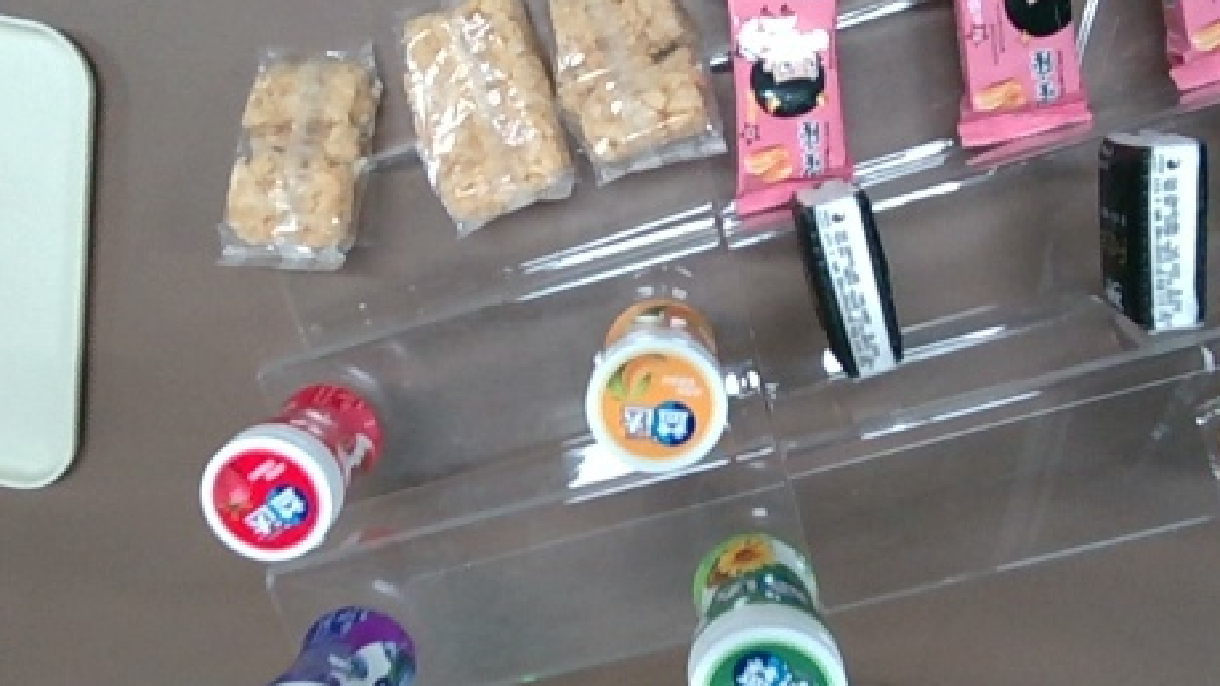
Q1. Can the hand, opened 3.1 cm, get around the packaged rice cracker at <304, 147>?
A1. no

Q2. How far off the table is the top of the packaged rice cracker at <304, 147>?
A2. The top of the packaged rice cracker at <304, 147> is 5.8 cm above the table.

